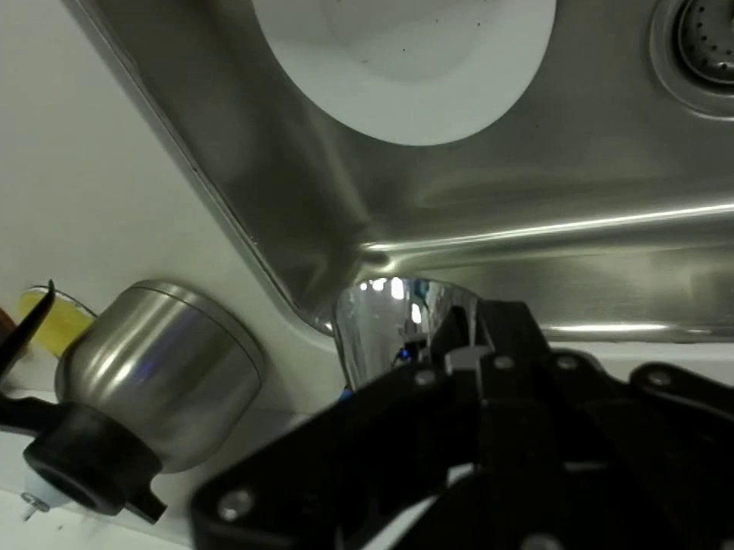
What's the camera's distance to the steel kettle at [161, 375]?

roughly 18.9 inches

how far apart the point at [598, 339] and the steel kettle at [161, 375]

roughly 13.7 inches

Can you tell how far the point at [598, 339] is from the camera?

roughly 14.6 inches

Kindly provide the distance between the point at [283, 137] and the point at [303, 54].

roughly 2.8 inches

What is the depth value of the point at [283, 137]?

roughly 19.4 inches

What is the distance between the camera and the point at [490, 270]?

roughly 18.3 inches

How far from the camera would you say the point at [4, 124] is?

roughly 18.4 inches

